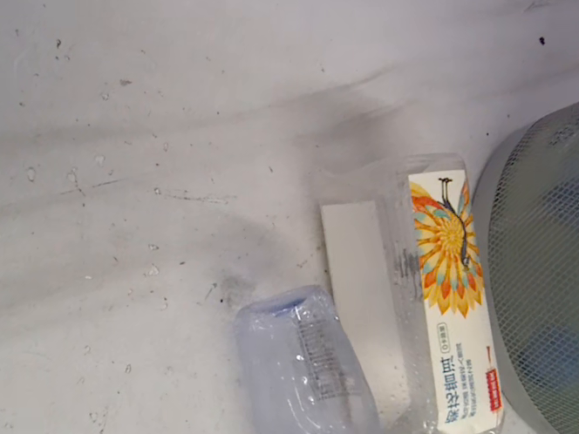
**How far is the point at column 482, row 356 from me, looking through this camera? Answer in a sentence.**
The distance between the lens and the point at column 482, row 356 is 28.7 centimetres.

**Say the depth of the point at column 128, row 429. Answer in a sentence.**
The camera sees the point at column 128, row 429 at a depth of 25.1 centimetres.

**how far apart the point at column 109, row 163 and the point at column 71, row 135
Answer in a sentence.**
The estimated distance from the point at column 71, row 135 to the point at column 109, row 163 is 2.1 centimetres.

**Farther one, the point at column 6, row 340 or the point at column 109, row 163? Answer in a sentence.**
From the camera's viewpoint, the farther of the point at column 6, row 340 and the point at column 109, row 163 is the point at column 109, row 163.

**Does the point at column 71, row 135 appear closer to the camera than the point at column 252, row 186 in this picture?**
Yes

**i need the depth for the point at column 23, row 264
Answer in a sentence.**
From where the picture was taken, the point at column 23, row 264 is about 24.1 centimetres away.

